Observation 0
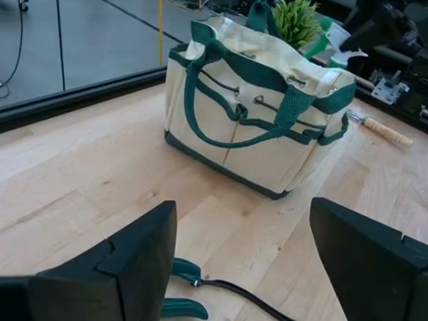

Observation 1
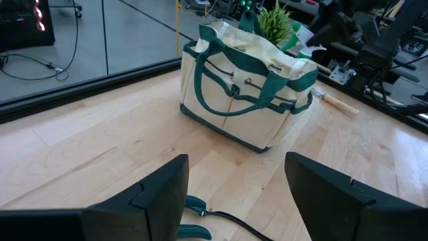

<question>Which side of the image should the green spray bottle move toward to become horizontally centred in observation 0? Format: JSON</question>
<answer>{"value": "left"}</answer>
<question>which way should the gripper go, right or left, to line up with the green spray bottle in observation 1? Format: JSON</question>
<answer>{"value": "right"}</answer>
